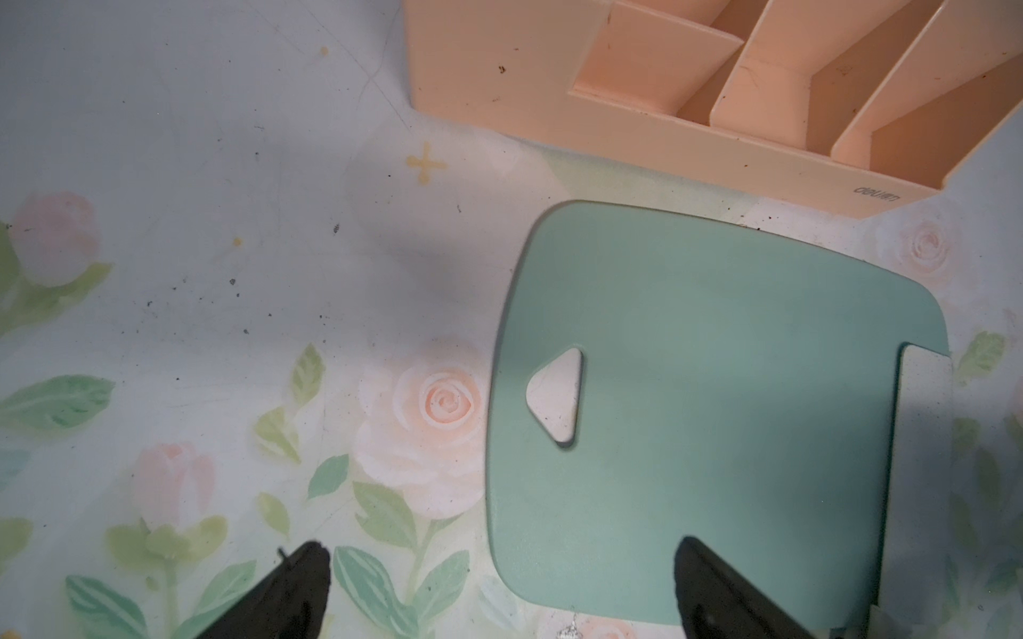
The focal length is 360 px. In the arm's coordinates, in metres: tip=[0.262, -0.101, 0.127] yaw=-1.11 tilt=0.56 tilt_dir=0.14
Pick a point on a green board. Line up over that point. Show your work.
Green board: pixel (740, 336)
Where the gripper would land: (466, 431)
Gap right in the image ≈ 0.186 m
Gap up in the image ≈ 0.054 m
Image right, in the arm's axes = (cos(yaw), sin(yaw)) = (cos(-1.11), sin(-1.11)) = (0.445, -0.896)
Image up, in the arm's axes = (-sin(yaw), cos(yaw)) = (0.896, 0.445)
Move = gap right * image right + gap up * image up = 0.186 * (0.445, -0.896) + 0.054 * (0.896, 0.445) = (0.131, -0.143) m
New position = tip + move = (0.262, -0.101) + (0.131, -0.143) = (0.393, -0.244) m
Length of the move = sqrt(0.131^2 + (-0.143)^2) = 0.194 m
Lined up already (within 0.02 m)? 0.194 >= 0.02, so no
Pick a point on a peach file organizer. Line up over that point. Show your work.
Peach file organizer: pixel (829, 105)
Where the gripper would land: (466, 431)
Gap right in the image ≈ 0.213 m
Gap up in the image ≈ 0.182 m
Image right, in the arm's axes = (cos(yaw), sin(yaw)) = (cos(-1.11), sin(-1.11)) = (0.445, -0.896)
Image up, in the arm's axes = (-sin(yaw), cos(yaw)) = (0.896, 0.445)
Move = gap right * image right + gap up * image up = 0.213 * (0.445, -0.896) + 0.182 * (0.896, 0.445) = (0.258, -0.110) m
New position = tip + move = (0.262, -0.101) + (0.258, -0.110) = (0.520, -0.211) m
Length of the move = sqrt(0.258^2 + (-0.110)^2) = 0.280 m
Lined up already (within 0.02 m)? 0.280 >= 0.02, so no
